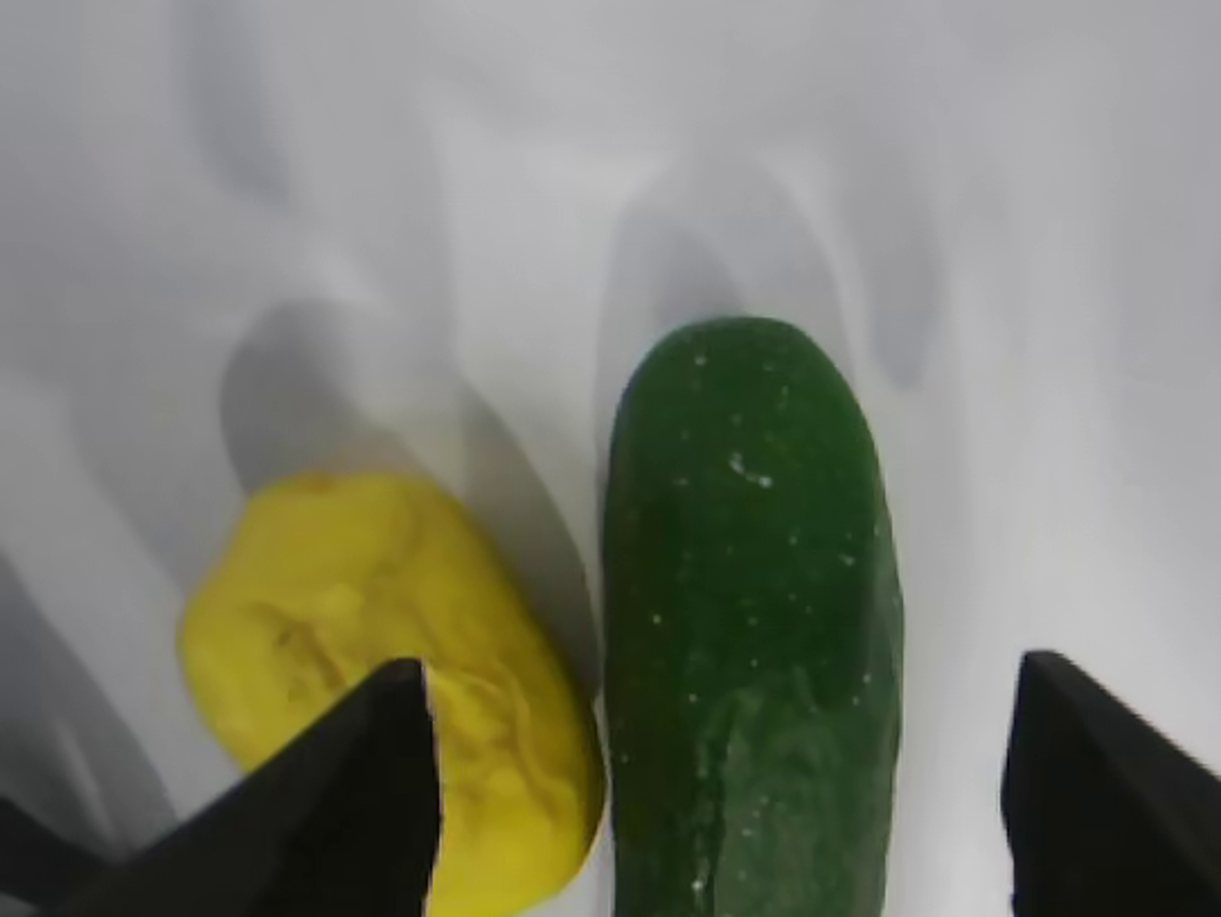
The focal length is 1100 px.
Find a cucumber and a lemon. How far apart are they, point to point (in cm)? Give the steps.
Cucumber: pixel (744, 722), depth ≈ 13.4 cm
Lemon: pixel (496, 764), depth ≈ 14.6 cm
Gap in the image plane ≈ 3.3 cm
Depth gap = 14.6 − 13.4 = 1.2 cm
Distance = √(gap in the image plane² + depth gap²) = √(3.3² + 1.2²) = 3.5 cm
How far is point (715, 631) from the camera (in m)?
0.13
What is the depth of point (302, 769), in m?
0.09
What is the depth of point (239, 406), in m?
0.18
